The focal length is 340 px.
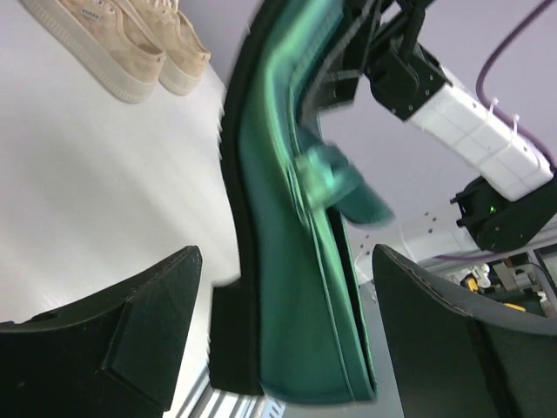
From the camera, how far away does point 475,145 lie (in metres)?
0.374

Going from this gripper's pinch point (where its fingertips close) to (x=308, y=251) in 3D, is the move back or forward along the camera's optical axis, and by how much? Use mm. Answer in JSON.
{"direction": "forward", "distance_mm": 35}

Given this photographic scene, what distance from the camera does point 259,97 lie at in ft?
0.567

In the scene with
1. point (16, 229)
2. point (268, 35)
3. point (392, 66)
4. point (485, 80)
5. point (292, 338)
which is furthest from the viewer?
point (485, 80)

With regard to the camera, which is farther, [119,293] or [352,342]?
[352,342]

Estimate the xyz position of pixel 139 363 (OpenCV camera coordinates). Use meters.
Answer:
(-0.038, 0.041, 0.090)

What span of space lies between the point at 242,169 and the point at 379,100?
0.219 meters

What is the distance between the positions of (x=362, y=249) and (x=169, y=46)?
465 mm

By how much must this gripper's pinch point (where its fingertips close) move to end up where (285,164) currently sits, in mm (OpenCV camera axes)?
(1, -43, 28)

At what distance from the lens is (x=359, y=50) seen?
0.791 feet

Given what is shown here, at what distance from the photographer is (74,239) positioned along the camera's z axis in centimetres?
39.2

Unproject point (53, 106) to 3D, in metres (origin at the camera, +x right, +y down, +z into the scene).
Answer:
(-0.296, -0.133, 0.434)

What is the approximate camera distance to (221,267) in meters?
0.553

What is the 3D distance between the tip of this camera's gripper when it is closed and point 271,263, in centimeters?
4.7

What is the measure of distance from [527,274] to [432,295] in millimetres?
1215

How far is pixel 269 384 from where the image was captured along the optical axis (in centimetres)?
22.1

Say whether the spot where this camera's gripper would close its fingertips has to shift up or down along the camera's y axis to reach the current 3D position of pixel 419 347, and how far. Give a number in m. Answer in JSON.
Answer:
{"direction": "down", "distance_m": 0.020}

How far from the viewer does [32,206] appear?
1.216 feet

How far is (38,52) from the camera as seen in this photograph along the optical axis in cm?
44.9

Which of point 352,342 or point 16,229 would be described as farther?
point 16,229

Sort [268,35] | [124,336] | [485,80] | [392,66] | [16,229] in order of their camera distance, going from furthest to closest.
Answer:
[485,80] > [16,229] > [392,66] > [268,35] > [124,336]

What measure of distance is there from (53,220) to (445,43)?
717mm

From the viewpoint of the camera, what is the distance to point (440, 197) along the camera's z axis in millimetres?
793

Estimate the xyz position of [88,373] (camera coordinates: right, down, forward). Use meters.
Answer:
(-0.039, 0.033, 0.067)

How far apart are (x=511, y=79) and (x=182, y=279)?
0.756 metres

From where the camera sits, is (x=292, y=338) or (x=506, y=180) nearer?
(x=292, y=338)

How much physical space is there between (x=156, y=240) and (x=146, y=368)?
409mm
